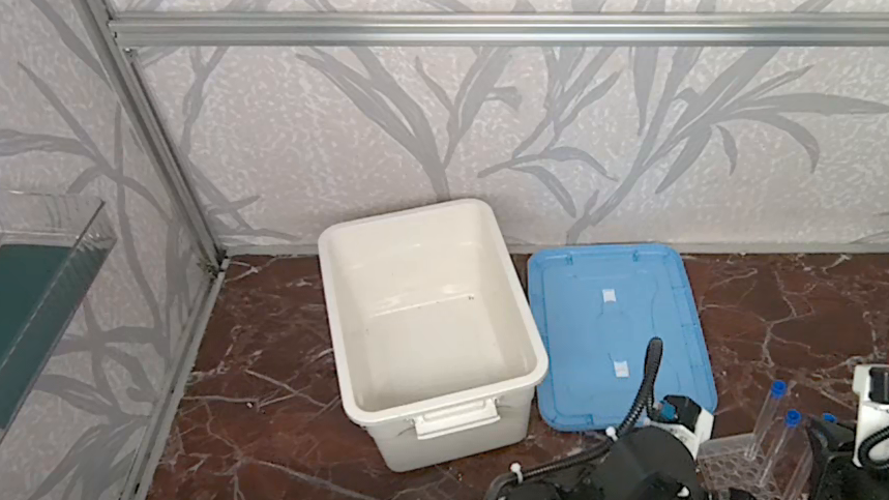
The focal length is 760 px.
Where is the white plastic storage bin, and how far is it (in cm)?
(436, 345), 111.4 cm
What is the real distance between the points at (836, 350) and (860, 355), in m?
0.035
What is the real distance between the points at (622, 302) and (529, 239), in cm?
20.6
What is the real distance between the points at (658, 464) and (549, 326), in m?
0.544
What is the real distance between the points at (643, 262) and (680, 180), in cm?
14.1
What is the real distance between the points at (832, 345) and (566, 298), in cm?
39.9
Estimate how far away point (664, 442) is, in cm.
63.4
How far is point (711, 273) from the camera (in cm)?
121.3
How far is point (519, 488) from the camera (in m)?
0.610
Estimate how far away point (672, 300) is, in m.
1.169
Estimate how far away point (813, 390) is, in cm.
106.8
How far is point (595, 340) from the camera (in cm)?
112.0
